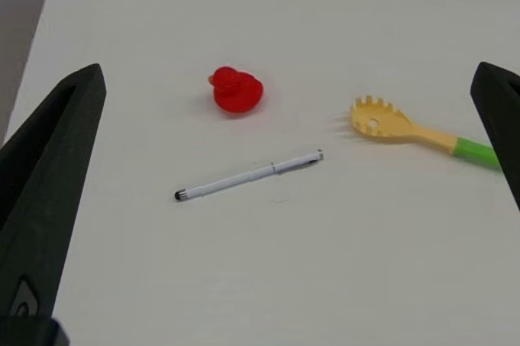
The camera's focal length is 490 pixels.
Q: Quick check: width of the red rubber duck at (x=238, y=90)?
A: 5.1 centimetres
